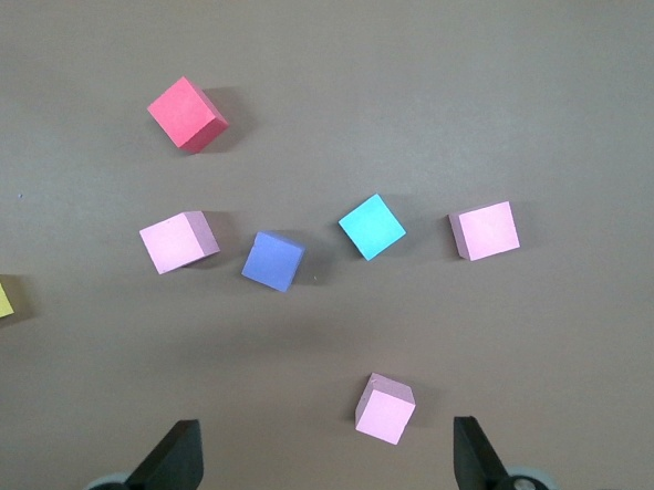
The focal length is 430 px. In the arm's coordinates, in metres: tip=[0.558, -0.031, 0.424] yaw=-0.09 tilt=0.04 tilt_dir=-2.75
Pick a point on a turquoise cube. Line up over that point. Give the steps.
Turquoise cube: pixel (370, 226)
Spot straight below the gripper: (356, 269)
Offset right in the image ≈ 0.019 m
Offset up in the image ≈ 0.061 m
Image right, in the arm's axes = (cos(yaw), sin(yaw)) = (cos(-0.09), sin(-0.09)) = (0.996, -0.090)
Image up, in the arm's axes = (-sin(yaw), cos(yaw)) = (0.090, 0.996)
Move = offset right * image right + offset up * image up = 0.019 * (0.996, -0.090) + 0.061 * (0.090, 0.996) = (0.024, 0.059) m
Target = tip + move = (0.558, -0.031) + (0.024, 0.059) = (0.582, 0.028) m
Distance to move = sqrt(0.024^2 + 0.059^2) = 0.064 m
Lined up before moving (within 0.02 m)? 0.064 >= 0.02, so no
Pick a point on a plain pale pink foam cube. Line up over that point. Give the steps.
Plain pale pink foam cube: pixel (387, 404)
Spot straight below the gripper: (356, 269)
Offset right in the image ≈ 0.040 m
Offset up in the image ≈ -0.168 m
Image right, in the arm's axes = (cos(yaw), sin(yaw)) = (cos(-0.09), sin(-0.09)) = (0.996, -0.090)
Image up, in the arm's axes = (-sin(yaw), cos(yaw)) = (0.090, 0.996)
Move = offset right * image right + offset up * image up = 0.040 * (0.996, -0.090) + (-0.168) * (0.090, 0.996) = (0.025, -0.171) m
Target = tip + move = (0.558, -0.031) + (0.025, -0.171) = (0.583, -0.202) m
Distance to move = sqrt(0.025^2 + (-0.171)^2) = 0.173 m
Lined up before moving (within 0.02 m)? 0.173 >= 0.02, so no
